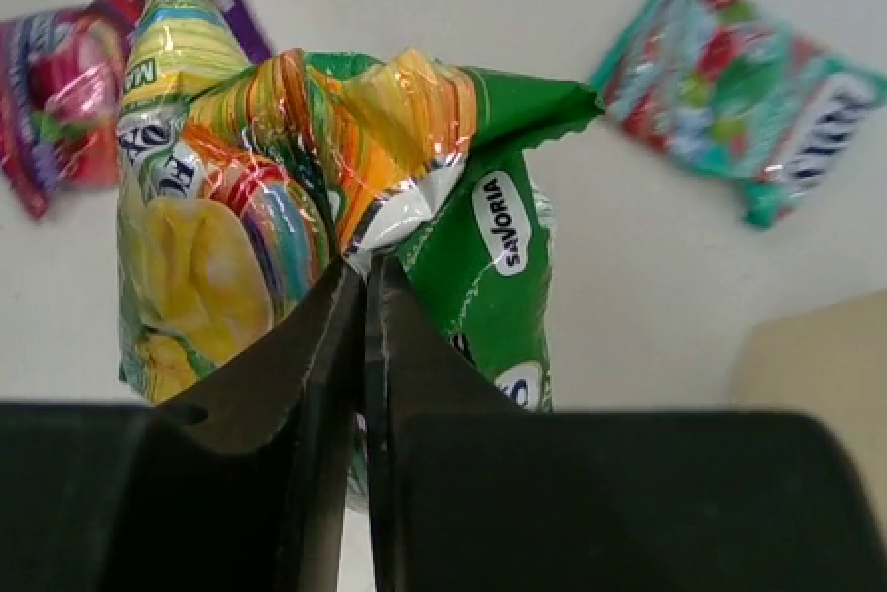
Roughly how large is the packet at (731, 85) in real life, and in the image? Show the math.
Physical size: about 14.9 cm
Endpoints: (637, 15), (833, 161)
Apparent size = sqrt((833 - 637)^2 + (161 - 15)^2) = 244 px
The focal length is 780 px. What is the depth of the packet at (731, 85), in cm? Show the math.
Distance = focal length * physical size / apparent size = 780 * 14.9 / 244 = 47.6 cm
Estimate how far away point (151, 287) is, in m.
0.160
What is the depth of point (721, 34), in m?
0.490
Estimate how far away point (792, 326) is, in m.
0.397
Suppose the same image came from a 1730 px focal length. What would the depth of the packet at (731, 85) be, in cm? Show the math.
Distance = focal length * physical size / apparent size = 1730 * 14.9 / 244 = 105.6 cm
